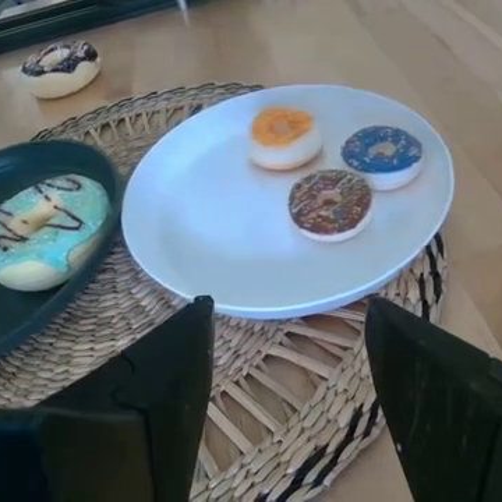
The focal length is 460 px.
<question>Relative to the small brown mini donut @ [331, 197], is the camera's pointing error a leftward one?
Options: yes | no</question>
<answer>yes</answer>
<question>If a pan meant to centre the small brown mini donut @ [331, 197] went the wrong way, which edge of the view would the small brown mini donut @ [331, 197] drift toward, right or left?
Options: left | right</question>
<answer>right</answer>
